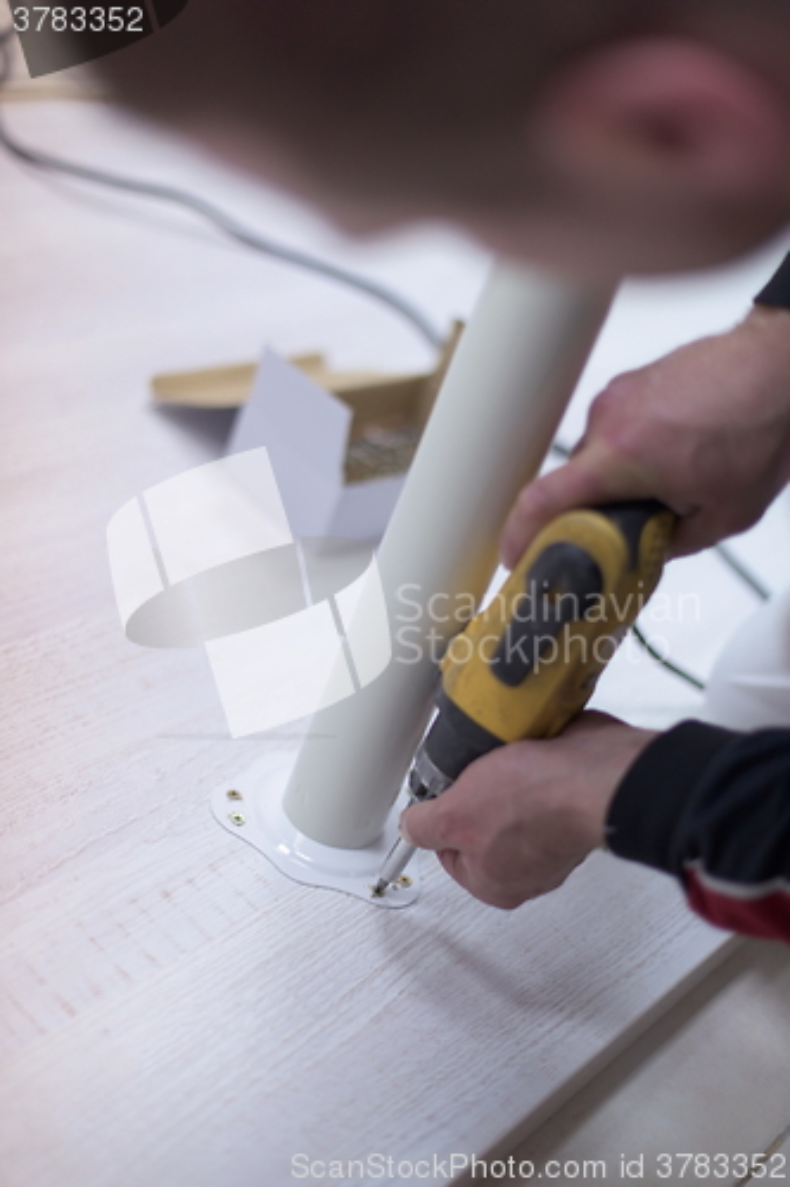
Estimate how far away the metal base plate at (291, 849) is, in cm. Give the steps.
Endpoints: (216, 790), (415, 900)
True span ≈ 11.6 cm
Span in pixels = √((415 - 216)² + (900 - 790)²) = 227 px
Focal length ≈ 1050 px
Depth = focal length × true span / span in pixels = 1050 × 11.6 / 227 = 53.7 cm
